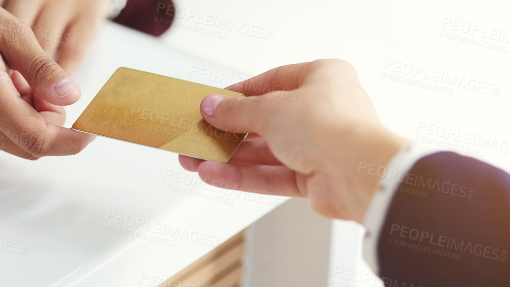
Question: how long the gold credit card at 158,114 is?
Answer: 0.077 m

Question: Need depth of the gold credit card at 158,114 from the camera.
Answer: 0.449 m

